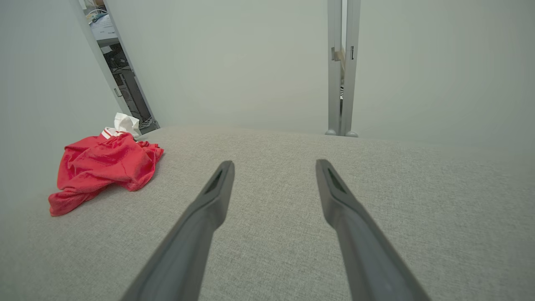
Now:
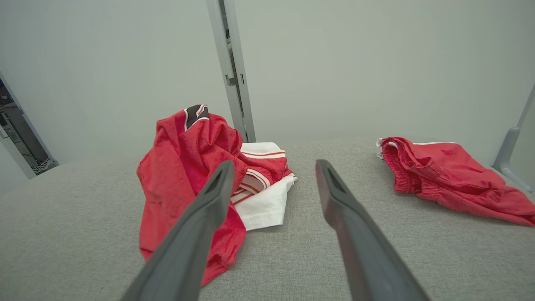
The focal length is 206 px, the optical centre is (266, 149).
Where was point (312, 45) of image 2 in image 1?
[465, 11]
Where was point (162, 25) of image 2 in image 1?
out of view
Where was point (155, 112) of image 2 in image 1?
[246, 85]
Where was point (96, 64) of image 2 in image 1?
[198, 31]
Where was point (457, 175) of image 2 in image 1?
out of view
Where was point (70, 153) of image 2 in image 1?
[168, 115]
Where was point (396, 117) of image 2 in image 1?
out of view
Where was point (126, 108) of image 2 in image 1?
[219, 78]
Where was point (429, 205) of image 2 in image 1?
out of view
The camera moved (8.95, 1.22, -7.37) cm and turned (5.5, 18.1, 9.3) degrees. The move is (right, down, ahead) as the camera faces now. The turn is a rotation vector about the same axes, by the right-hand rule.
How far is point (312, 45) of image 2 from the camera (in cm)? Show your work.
Match in image 1: (465, 11)
Lens distortion: too large to triangulate
Depth by eye ≈ 64.1 cm
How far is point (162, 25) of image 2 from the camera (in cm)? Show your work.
Match in image 1: out of view, so can't triangulate
Depth by eye ≈ 65.8 cm
